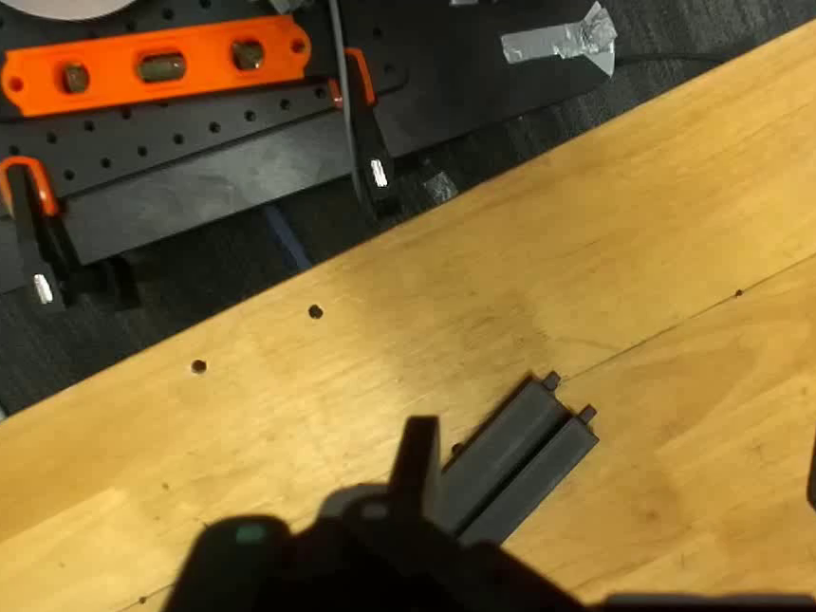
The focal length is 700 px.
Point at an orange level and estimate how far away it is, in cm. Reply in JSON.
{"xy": [110, 71], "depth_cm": 45.9}
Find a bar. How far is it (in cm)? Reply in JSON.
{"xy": [505, 461], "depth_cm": 47.5}
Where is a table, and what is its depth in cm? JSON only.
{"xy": [646, 190], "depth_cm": 45.9}
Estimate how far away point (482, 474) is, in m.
0.47
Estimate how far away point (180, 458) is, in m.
0.45
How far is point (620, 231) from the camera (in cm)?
46.1
